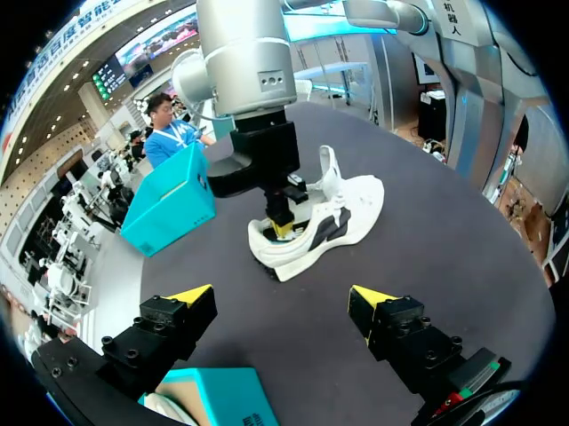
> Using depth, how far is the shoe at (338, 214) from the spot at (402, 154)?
0.342 metres.
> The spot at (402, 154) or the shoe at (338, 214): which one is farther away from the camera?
The spot at (402, 154).
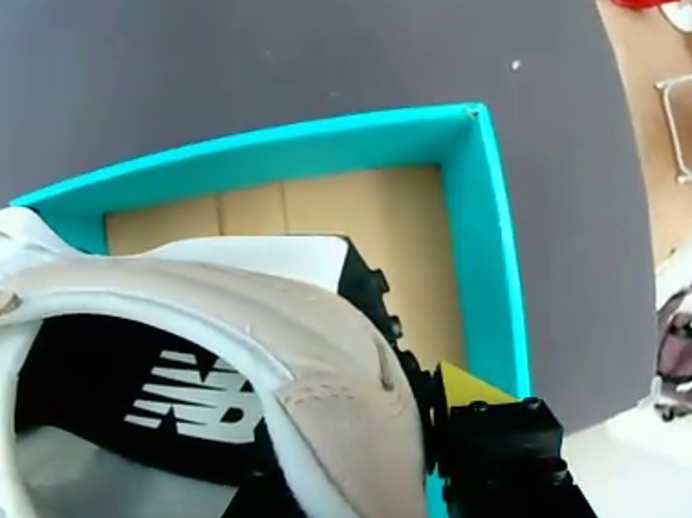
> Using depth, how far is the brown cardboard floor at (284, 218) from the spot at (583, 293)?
0.308 metres.
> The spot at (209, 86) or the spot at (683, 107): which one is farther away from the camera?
The spot at (683, 107).
